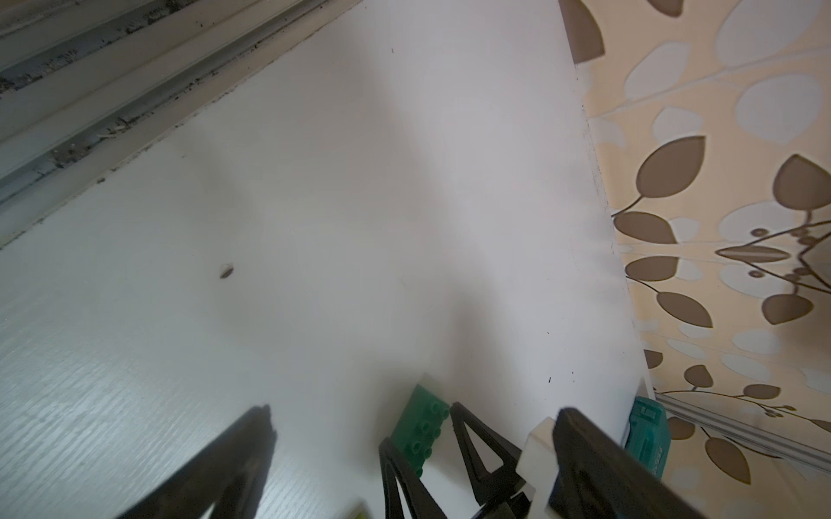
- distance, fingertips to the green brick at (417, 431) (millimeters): 173
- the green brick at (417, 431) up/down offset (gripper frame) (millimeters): 145 down
